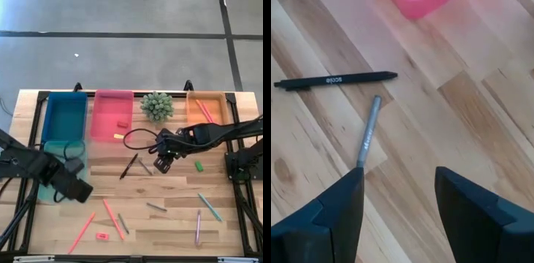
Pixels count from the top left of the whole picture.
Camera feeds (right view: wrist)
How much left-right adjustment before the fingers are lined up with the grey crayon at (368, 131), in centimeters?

left by 2.4

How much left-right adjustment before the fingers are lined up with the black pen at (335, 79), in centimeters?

left by 6.3

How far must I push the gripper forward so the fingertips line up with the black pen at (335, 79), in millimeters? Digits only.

188

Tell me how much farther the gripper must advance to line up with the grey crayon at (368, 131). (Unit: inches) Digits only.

6.3

